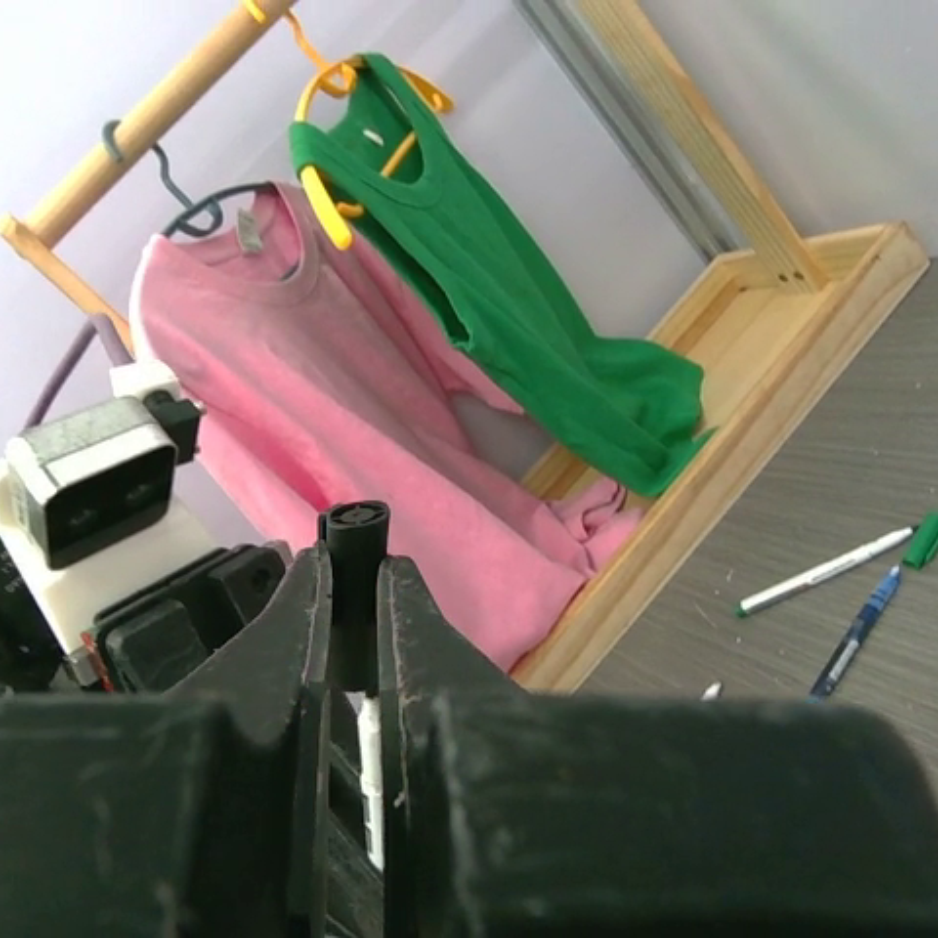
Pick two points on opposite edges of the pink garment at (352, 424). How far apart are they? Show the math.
Actual span ≈ 43.4 cm
Edge pixels: (159, 237), (555, 620)
Apparent span = √((555 − 159)² + (620 − 237)²) = 551 px
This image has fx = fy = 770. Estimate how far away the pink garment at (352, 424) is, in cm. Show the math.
Distance from the camera = focal length × actual span ÷ apparent span = 770 × 43.4 ÷ 551 = 60.6 cm
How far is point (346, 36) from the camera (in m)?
0.76
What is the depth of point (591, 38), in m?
0.80
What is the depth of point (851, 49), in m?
0.62
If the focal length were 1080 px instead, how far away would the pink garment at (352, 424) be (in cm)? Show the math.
Distance from the camera = focal length × actual span ÷ apparent span = 1080 × 43.4 ÷ 551 = 85.1 cm
